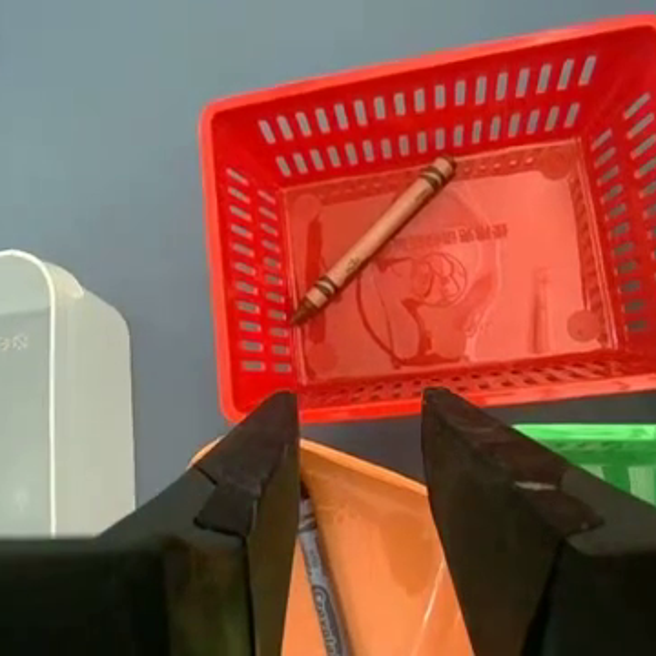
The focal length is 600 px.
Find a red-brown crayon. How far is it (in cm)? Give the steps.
Position in the image: (376, 239)
Endpoints: (293, 324), (450, 159)
Size in pixels = √((450 − 293)² + (324 − 159)²) = 228 px
True size ≈ 9.0 cm
Distance = focal length × true size ÷ size in pixels = 600 × 9.0 ÷ 228 = 23.7 cm
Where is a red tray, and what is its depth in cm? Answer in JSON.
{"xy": [451, 82], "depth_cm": 19.9}
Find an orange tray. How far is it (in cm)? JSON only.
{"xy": [378, 531], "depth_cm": 22.7}
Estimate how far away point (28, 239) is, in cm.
28.0
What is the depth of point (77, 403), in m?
0.207
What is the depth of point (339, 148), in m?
0.230
